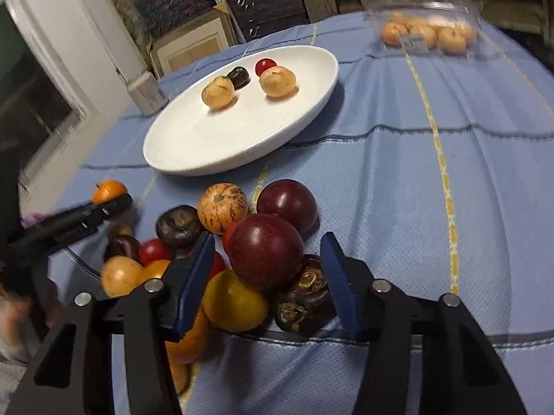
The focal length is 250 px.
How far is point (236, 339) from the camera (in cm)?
13.2
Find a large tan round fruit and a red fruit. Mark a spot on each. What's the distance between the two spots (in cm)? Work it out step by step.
Large tan round fruit: at (120, 272), depth ≈ 15.5 cm
Red fruit: at (266, 246), depth ≈ 11.6 cm
Gap across the image ≈ 11.8 cm
Depth gap = 15.5 - 11.6 = 3.9 cm
Total distance = √(gap across the image² + depth gap²) = √(11.8² + 3.9²) = 12.4 cm
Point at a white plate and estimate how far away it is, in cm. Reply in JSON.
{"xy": [192, 141], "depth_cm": 30.8}
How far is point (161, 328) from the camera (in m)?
0.061
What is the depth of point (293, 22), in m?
1.141
